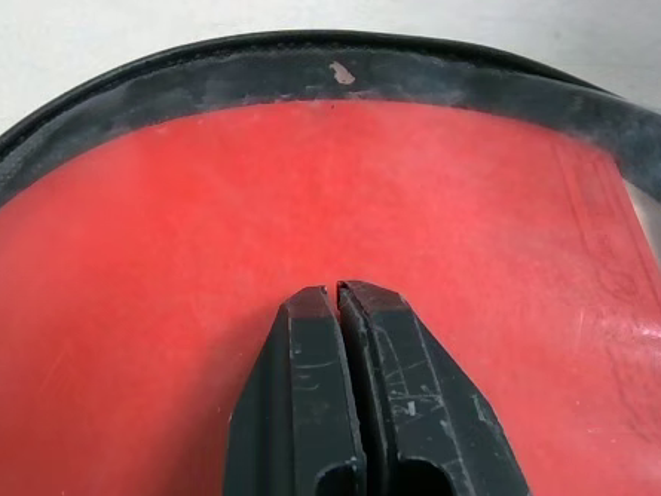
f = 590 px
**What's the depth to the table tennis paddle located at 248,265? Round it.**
12 cm

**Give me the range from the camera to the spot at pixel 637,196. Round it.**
14 cm

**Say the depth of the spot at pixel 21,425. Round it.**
9 cm

